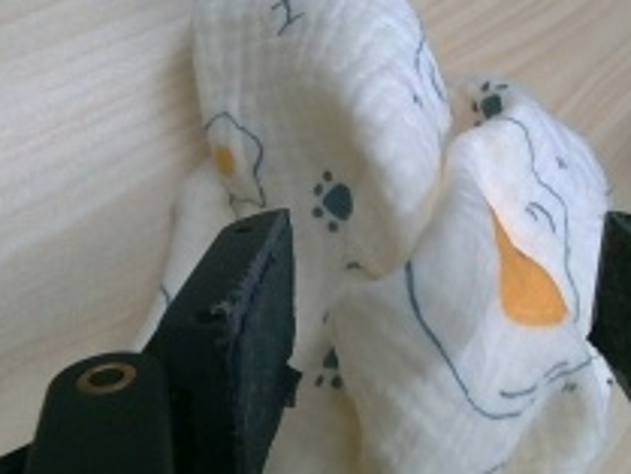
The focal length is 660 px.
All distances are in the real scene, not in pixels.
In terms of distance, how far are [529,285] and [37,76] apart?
156 millimetres

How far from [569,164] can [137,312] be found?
0.131 metres

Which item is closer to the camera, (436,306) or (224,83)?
(436,306)

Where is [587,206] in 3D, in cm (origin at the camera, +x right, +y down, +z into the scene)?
(7.6, -0.8, 17.6)

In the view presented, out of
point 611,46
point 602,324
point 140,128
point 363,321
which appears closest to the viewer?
point 602,324

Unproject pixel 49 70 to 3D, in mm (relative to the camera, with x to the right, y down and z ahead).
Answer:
(-80, -50, 207)

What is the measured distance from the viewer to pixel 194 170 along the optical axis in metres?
0.216

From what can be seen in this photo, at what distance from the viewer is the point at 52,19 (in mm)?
211

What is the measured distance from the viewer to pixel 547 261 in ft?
0.531

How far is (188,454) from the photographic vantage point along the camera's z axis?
7.7cm

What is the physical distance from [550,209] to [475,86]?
1.78 inches

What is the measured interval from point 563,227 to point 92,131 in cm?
14.2

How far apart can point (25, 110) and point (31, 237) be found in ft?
0.126

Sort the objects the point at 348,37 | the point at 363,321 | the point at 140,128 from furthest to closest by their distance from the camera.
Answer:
the point at 140,128
the point at 348,37
the point at 363,321

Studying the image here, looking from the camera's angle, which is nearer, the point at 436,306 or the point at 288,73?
the point at 436,306

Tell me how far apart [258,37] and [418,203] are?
7.3 cm

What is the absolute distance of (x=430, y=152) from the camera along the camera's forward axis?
14.5 cm

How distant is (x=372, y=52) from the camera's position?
15.3cm

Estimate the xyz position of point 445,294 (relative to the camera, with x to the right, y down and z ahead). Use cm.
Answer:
(2.4, 1.0, 11.8)

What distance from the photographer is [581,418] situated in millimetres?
154

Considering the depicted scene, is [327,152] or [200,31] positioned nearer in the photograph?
[327,152]

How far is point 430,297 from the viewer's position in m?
0.117

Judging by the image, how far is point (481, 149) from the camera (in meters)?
0.155
